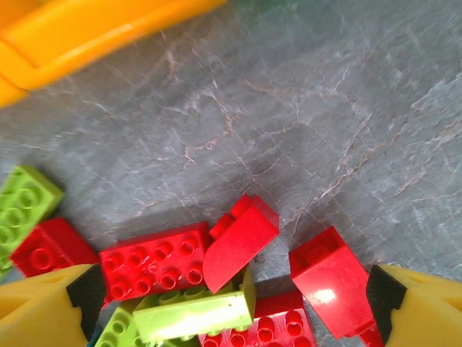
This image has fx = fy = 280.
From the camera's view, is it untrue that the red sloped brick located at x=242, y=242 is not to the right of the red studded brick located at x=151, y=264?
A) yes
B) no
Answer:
A)
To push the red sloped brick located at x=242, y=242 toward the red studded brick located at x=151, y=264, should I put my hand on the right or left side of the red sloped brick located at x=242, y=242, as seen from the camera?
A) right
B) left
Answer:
A)
